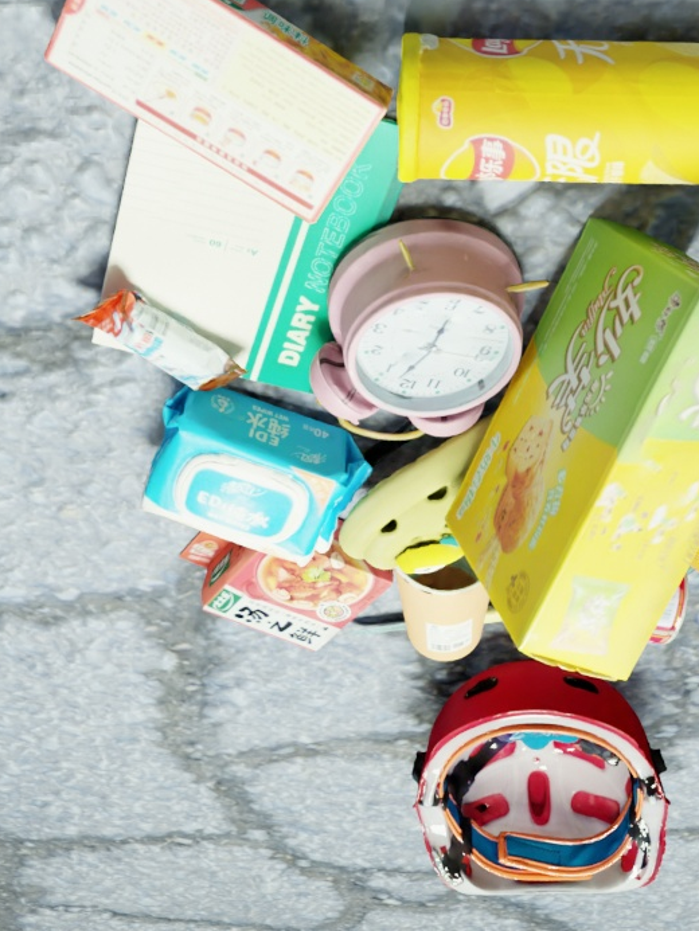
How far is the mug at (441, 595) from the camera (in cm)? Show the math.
Opposite edges: (441, 544), (441, 662)
Actual size: about 8.8 cm
Apparent size = 662 - 544 = 118 px
Focal length: about 1230 px
Depth = focal length * actual size / apparent size = 1230 * 8.8 / 118 = 91.7 cm
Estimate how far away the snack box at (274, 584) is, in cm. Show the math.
Opposite edges: (187, 544), (366, 608)
Actual size: about 14.3 cm
Apparent size = sqrt((366 - 187)^2 + (608 - 544)^2) = 190 px
Depth = focal length * actual size / apparent size = 1230 * 14.3 / 190 = 92.6 cm
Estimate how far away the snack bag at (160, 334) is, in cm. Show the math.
Opposite edges: (102, 302), (234, 379)
Actual size: about 9.3 cm
Apparent size = sqrt((234 - 102)^2 + (379 - 302)^2) = 153 px
Depth = focal length * actual size / apparent size = 1230 * 9.3 / 153 = 74.8 cm
